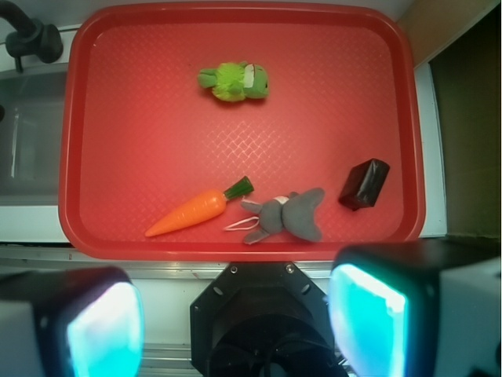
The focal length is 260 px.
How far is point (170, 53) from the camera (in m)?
0.305
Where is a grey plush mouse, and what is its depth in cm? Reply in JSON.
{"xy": [286, 217], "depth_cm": 25.0}
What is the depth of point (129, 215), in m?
0.289
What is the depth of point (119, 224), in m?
0.288
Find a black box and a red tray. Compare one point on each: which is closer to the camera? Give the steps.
Black box: at (363, 184), depth ≈ 25.3 cm
Red tray: at (236, 243), depth ≈ 28.7 cm
Depths: 25.3 < 28.7
Closer to the camera: black box
